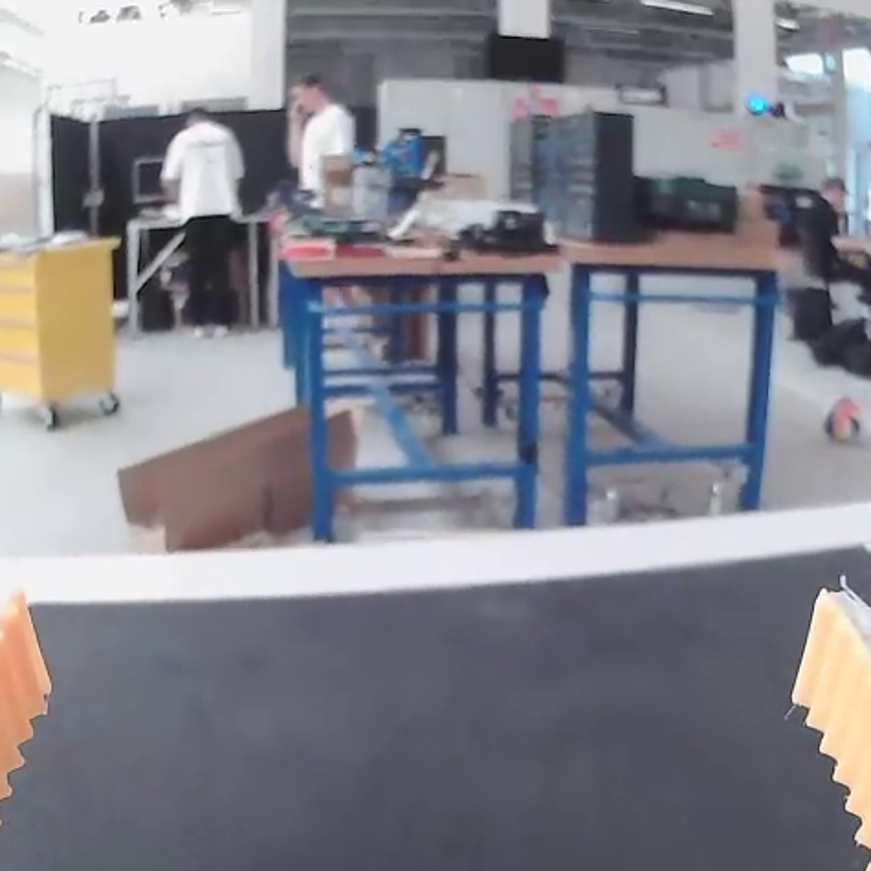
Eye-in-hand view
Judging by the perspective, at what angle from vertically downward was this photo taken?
approximately 74°

